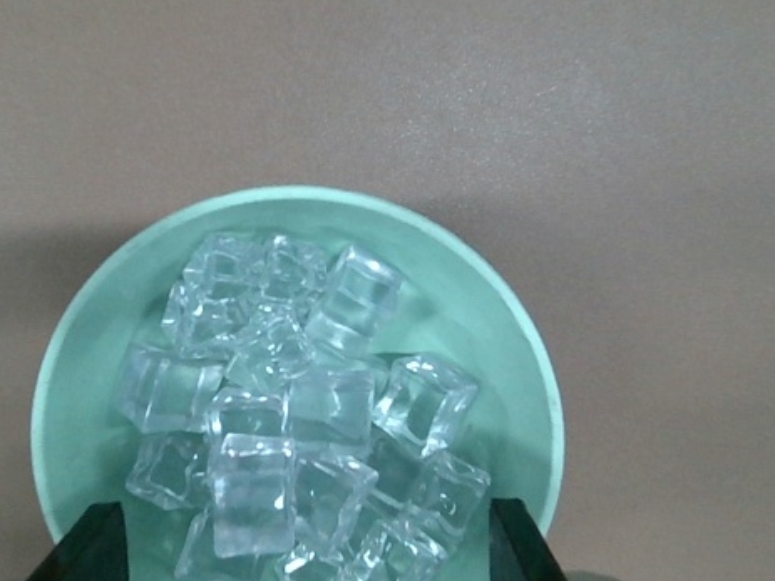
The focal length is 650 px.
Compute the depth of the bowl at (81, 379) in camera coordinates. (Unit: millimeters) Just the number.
175

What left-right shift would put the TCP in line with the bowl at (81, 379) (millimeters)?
left 62

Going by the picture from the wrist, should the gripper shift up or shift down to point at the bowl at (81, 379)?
up

